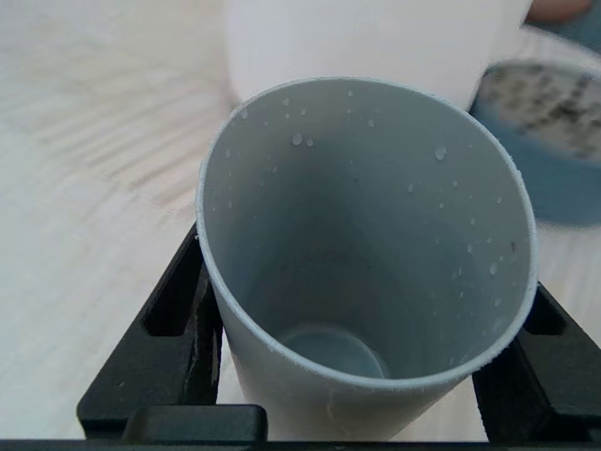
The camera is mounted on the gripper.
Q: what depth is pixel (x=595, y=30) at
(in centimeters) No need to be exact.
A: 98 cm.
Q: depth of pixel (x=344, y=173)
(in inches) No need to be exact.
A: 5 in.
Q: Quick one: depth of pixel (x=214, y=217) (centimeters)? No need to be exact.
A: 9 cm.
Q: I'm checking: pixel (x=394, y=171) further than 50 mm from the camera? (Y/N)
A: Y.
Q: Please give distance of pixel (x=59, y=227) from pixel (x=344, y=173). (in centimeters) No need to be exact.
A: 20 cm.
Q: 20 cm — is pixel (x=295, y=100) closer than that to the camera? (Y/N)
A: Y.
